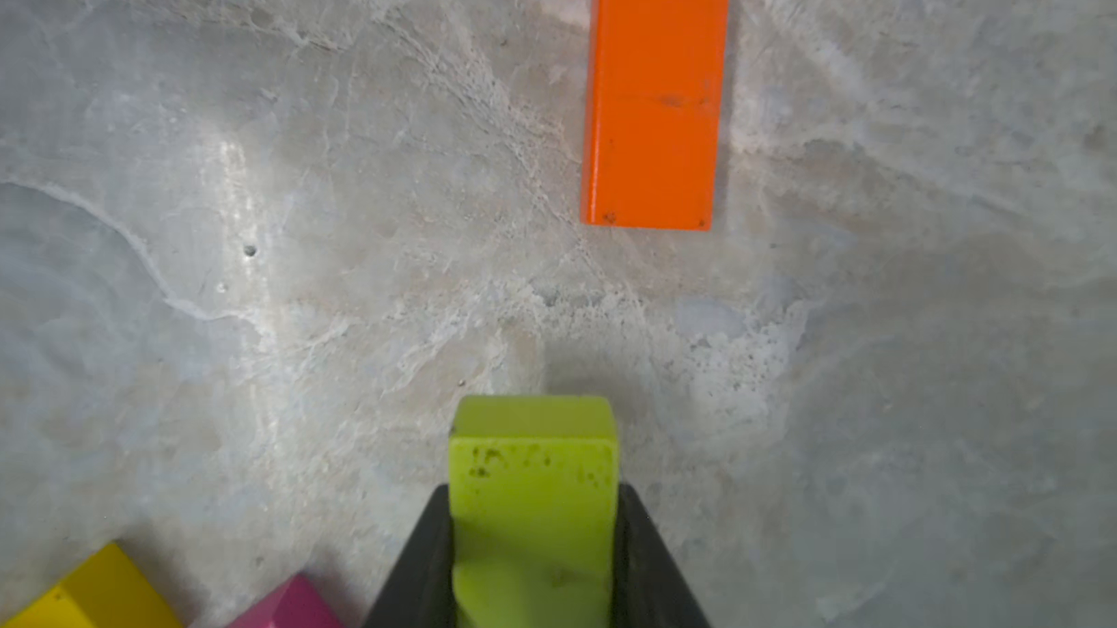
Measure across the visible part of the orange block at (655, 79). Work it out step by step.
Actual size: about 3.1 cm
Edges: (589, 75), (722, 85)
Size in the image = sqrt((722 - 589)^2 + (85 - 75)^2) = 133 px
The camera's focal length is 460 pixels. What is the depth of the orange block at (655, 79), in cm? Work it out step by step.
Depth = focal length * actual size / size in the image = 460 * 3.1 / 133 = 10.7 cm
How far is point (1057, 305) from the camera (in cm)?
13.1
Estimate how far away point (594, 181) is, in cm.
10.5
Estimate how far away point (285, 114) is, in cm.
11.4
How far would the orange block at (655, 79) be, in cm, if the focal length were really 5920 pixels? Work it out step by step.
Depth = focal length * actual size / size in the image = 5920 * 3.1 / 133 = 138.0 cm
